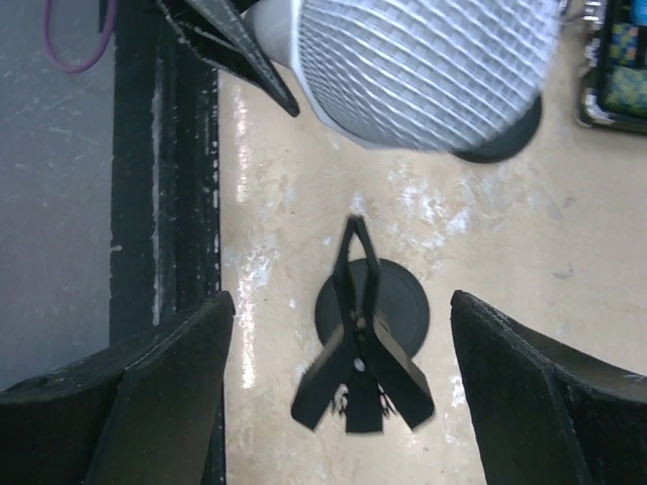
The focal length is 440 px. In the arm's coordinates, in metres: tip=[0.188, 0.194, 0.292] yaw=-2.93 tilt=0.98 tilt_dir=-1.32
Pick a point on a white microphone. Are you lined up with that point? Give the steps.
White microphone: pixel (421, 71)
Spot straight below the gripper: (340, 326)
Offset right in the image ≈ 0.020 m
Offset up in the image ≈ 0.044 m
Image right, in the arm's axes = (cos(yaw), sin(yaw)) = (cos(-2.93), sin(-2.93)) = (-0.978, -0.210)
Image up, in the arm's axes = (-sin(yaw), cos(yaw)) = (0.210, -0.978)
Move = offset right × image right + offset up × image up = 0.020 × (-0.978, -0.210) + 0.044 × (0.210, -0.978) = (-0.010, -0.047) m
New position = tip + move = (0.188, 0.194) + (-0.010, -0.047) = (0.178, 0.147) m
Length of the move = √((-0.010)² + (-0.047)²) = 0.048 m
Lined up (within 0.02 m)? 0.048 ≥ 0.02, so no
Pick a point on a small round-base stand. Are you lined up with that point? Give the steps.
Small round-base stand: pixel (403, 302)
Spot straight below the gripper: (340, 326)
Offset right in the image ≈ 0.042 m
Offset up in the image ≈ 0.021 m
Image right, in the arm's axes = (cos(yaw), sin(yaw)) = (cos(-2.93), sin(-2.93)) = (-0.978, -0.210)
Image up, in the arm's axes = (-sin(yaw), cos(yaw)) = (0.210, -0.978)
Move = offset right × image right + offset up × image up = 0.042 × (-0.978, -0.210) + 0.021 × (0.210, -0.978) = (-0.037, -0.029) m
New position = tip + move = (0.188, 0.194) + (-0.037, -0.029) = (0.151, 0.165) m
Length of the move = √((-0.037)² + (-0.029)²) = 0.047 m
Lined up (within 0.02 m)? 0.047 ≥ 0.02, so no
